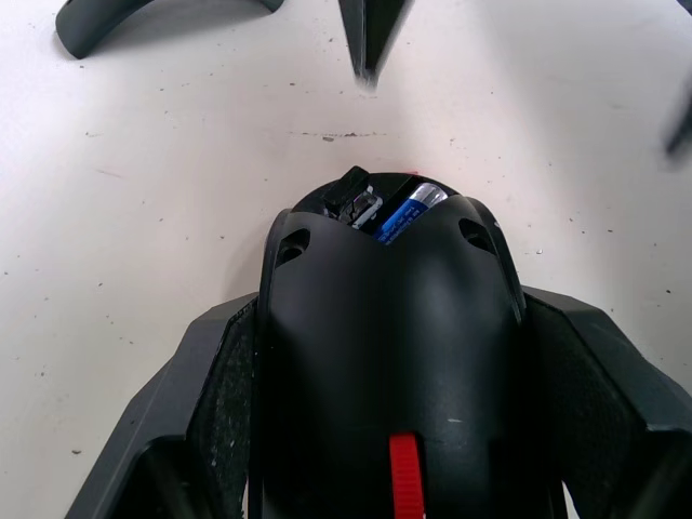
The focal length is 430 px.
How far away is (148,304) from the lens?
116mm

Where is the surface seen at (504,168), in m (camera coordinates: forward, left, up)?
(0.140, -0.052, 0.032)

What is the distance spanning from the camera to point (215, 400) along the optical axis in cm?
6.4

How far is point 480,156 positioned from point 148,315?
115 mm

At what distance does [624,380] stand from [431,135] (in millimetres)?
110

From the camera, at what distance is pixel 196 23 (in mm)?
206

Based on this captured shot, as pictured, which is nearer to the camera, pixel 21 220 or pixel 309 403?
pixel 309 403

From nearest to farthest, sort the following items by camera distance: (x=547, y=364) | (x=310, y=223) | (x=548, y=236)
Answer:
(x=547, y=364) → (x=310, y=223) → (x=548, y=236)

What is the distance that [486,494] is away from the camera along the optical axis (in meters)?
0.070

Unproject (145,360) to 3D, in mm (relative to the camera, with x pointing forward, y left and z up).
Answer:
(107, 51, -24)

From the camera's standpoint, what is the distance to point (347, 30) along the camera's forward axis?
99 mm

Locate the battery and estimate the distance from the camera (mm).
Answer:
(410, 212), 101 mm

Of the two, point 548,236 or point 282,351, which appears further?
point 548,236

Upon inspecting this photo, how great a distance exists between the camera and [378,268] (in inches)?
3.43

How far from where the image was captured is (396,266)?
8.7 cm

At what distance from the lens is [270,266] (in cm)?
9.7

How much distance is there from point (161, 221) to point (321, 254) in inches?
2.67
